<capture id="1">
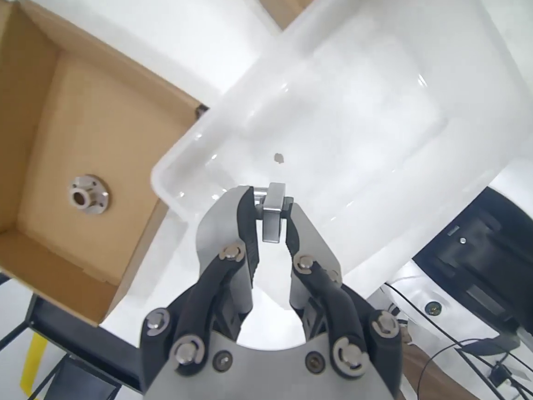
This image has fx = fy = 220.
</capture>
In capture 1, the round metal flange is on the left.
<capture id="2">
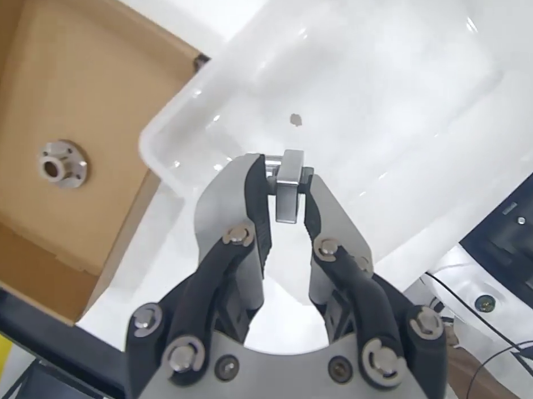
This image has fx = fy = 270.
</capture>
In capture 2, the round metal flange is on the left.
